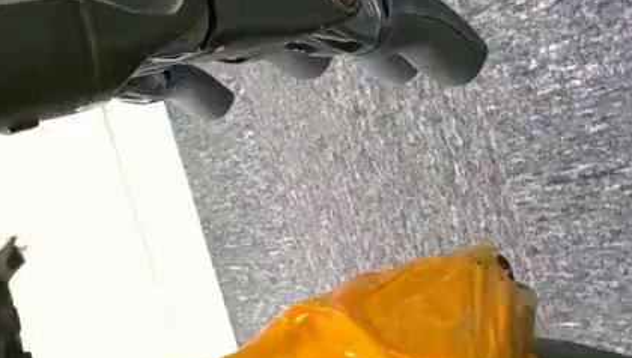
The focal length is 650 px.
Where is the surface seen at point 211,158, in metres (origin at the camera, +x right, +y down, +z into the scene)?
(-0.143, -0.026, 0.889)

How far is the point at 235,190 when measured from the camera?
0.863 m

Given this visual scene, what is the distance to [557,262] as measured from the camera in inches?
21.18

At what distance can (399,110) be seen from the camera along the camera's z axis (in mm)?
625

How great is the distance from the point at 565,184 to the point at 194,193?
0.565m

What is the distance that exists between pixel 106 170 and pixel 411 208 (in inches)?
16.90

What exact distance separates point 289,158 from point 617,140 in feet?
1.255

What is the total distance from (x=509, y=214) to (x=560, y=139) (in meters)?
0.083

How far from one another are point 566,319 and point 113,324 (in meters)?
0.555

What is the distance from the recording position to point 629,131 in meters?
0.471

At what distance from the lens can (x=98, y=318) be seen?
2.662 feet

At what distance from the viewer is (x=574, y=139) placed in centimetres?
50.3

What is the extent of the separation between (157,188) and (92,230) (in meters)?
0.109

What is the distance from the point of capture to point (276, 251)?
0.825 meters

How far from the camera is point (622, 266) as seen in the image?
0.499m

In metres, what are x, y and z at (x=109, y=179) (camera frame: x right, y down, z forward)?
(-0.273, 0.002, 0.855)

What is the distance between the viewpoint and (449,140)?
0.589 metres

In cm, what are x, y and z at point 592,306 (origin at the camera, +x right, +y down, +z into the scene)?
(22.6, 10.5, 52.4)
